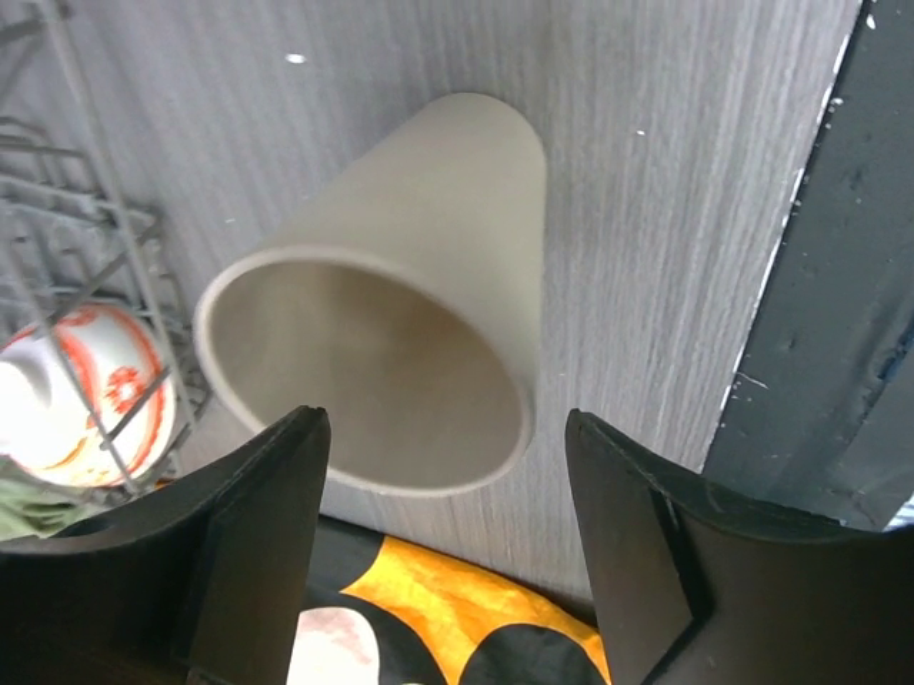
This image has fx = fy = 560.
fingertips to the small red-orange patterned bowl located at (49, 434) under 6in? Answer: No.
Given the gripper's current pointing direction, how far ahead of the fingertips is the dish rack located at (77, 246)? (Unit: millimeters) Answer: About 172mm.
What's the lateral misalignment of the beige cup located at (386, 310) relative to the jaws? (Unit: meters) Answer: Left: 0.022m.
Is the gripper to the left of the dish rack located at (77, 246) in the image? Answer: No.
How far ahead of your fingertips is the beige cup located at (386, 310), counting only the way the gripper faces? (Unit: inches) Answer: About 2.2in.
